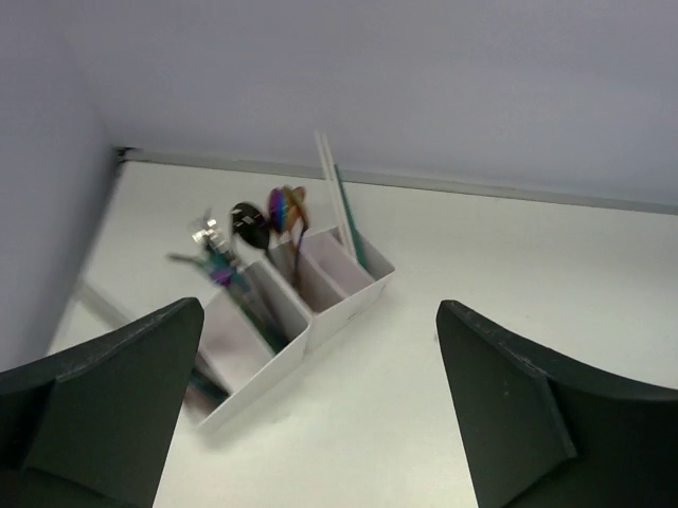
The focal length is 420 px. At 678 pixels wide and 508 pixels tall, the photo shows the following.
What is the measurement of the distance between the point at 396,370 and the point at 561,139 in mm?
433

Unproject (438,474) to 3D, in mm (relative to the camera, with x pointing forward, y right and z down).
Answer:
(476, 120, 249)

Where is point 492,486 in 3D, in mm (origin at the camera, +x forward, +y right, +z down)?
(100, 38, 55)

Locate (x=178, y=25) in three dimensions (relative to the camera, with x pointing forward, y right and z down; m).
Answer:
(0.497, -0.190, -0.285)

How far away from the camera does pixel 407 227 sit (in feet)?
2.126

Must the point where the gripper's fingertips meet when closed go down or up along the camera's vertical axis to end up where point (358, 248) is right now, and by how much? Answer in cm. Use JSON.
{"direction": "up", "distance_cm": 3.3}

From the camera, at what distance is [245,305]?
0.439 m

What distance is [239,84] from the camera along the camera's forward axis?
0.567 m

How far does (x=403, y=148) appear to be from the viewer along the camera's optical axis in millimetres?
656

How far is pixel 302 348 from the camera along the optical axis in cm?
46.2

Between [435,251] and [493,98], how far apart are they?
228 millimetres

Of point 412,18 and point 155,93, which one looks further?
point 155,93

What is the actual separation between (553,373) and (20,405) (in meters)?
0.093

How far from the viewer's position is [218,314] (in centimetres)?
44.5

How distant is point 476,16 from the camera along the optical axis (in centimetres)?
47.4

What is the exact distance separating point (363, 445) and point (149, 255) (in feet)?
1.249

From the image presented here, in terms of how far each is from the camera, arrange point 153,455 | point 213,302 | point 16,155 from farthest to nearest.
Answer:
point 16,155 → point 213,302 → point 153,455

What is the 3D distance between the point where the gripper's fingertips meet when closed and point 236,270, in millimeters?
287

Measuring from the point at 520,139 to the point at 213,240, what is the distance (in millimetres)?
492

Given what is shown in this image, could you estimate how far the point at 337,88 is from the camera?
1.855 feet

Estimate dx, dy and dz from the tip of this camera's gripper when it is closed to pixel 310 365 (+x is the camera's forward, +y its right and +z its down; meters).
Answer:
(0.376, -0.025, 0.117)

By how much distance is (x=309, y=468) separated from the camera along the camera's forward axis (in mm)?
466

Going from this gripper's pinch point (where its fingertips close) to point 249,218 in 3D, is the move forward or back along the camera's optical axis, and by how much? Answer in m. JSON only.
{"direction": "forward", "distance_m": 0.277}

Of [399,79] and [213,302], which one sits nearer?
[213,302]

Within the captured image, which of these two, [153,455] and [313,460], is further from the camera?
[313,460]

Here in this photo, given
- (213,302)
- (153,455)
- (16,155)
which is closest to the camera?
(153,455)

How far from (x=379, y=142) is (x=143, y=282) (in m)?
0.402
